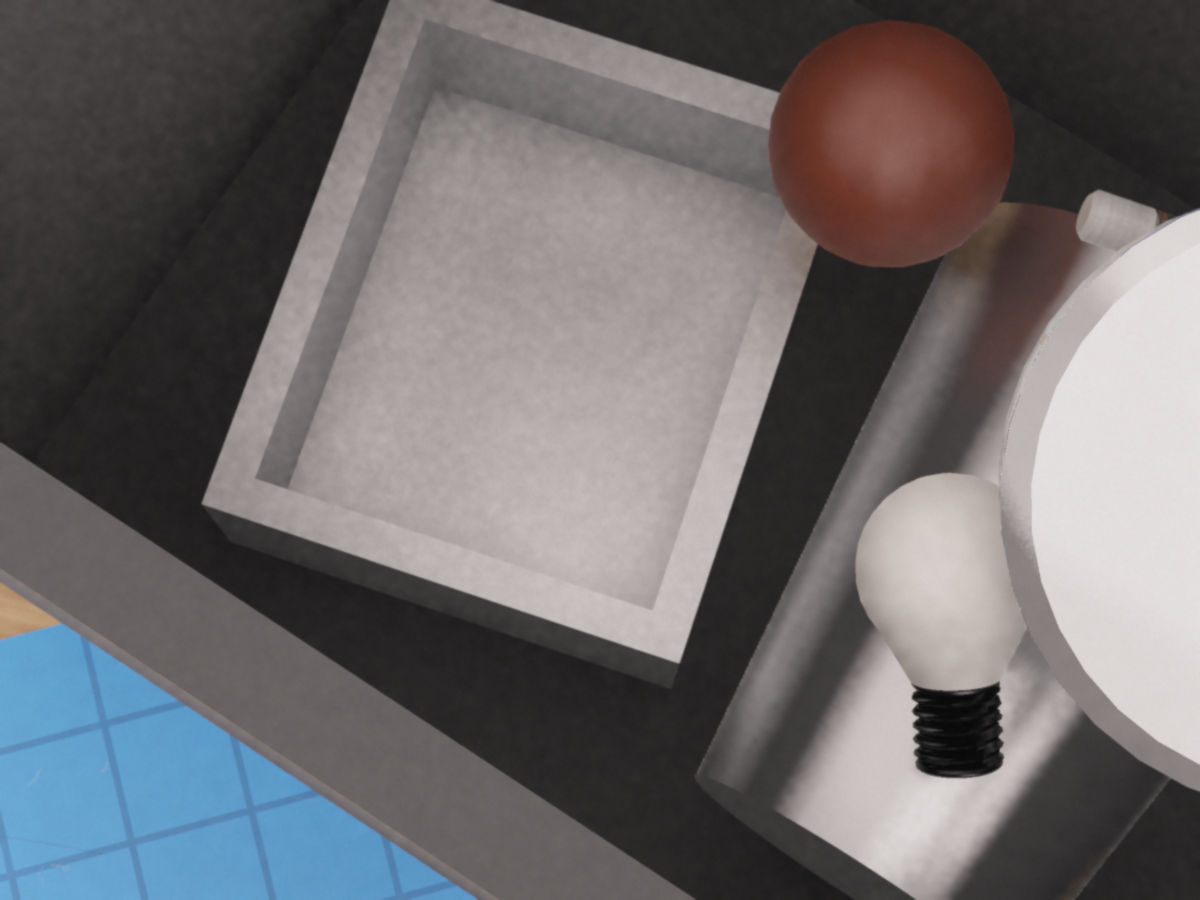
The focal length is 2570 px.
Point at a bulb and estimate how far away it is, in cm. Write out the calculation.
Pixel: (944, 614)
Edges: (916, 480), (976, 776)
Size in pixels = sqrt((976 - 916)**2 + (776 - 480)**2) = 302 px
Actual size ~ 4.6 cm
Depth = focal length * actual size / size in pixels = 2570 * 4.6 / 302 = 39.1 cm
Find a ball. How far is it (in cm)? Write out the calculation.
Pixel: (891, 144)
Edges: (781, 199), (1001, 89)
Size in pixels = sqrt((1001 - 781)**2 + (199 - 89)**2) = 246 px
Actual size ~ 3.9 cm
Depth = focal length * actual size / size in pixels = 2570 * 3.9 / 246 = 40.7 cm
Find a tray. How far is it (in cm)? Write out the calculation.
Pixel: (523, 335)
Edges: (432, 608), (621, 42)
Size in pixels = sqrt((621 - 432)**2 + (608 - 42)**2) = 597 px
Actual size ~ 10.9 cm
Depth = focal length * actual size / size in pixels = 2570 * 10.9 / 597 = 46.9 cm
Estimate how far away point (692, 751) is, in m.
0.479
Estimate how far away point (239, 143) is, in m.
0.491
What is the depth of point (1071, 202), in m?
0.502
